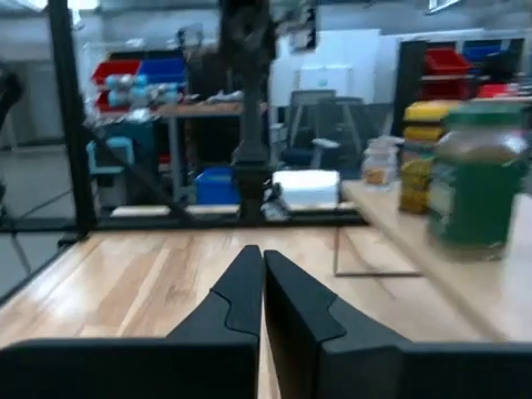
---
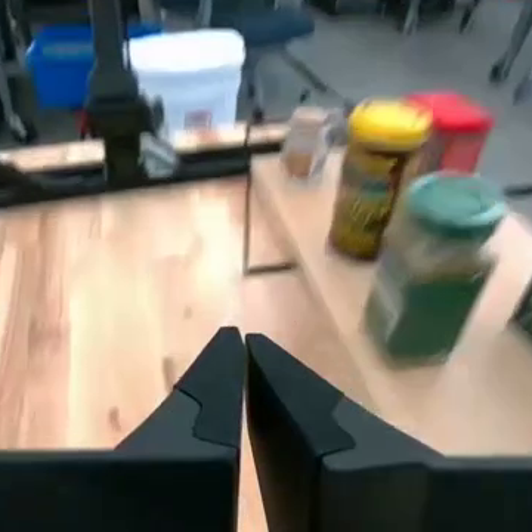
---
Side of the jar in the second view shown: right.
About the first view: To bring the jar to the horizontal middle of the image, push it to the left.
